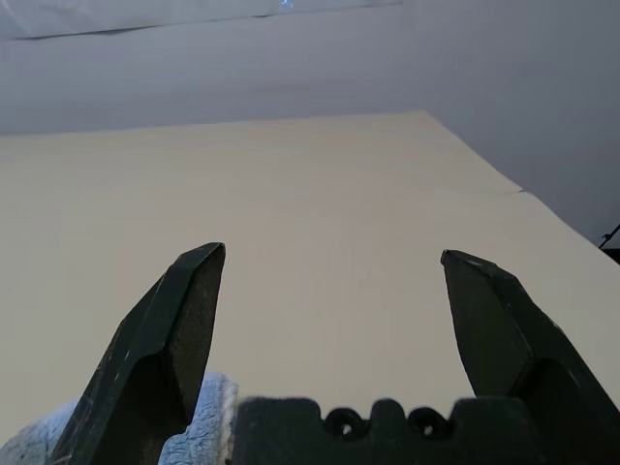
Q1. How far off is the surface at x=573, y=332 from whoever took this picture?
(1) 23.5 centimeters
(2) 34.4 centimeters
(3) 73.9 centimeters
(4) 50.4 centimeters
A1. 1

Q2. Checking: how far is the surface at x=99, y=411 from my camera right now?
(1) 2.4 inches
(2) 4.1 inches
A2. 1

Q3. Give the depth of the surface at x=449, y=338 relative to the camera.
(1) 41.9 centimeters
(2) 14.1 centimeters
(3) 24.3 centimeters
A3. 3

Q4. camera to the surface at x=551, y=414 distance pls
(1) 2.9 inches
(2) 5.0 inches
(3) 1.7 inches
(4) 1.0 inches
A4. 1

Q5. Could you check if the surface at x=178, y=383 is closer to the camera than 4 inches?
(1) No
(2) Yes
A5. 2

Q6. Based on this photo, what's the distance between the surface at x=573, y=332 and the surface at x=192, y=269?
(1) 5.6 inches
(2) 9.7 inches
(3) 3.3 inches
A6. 2

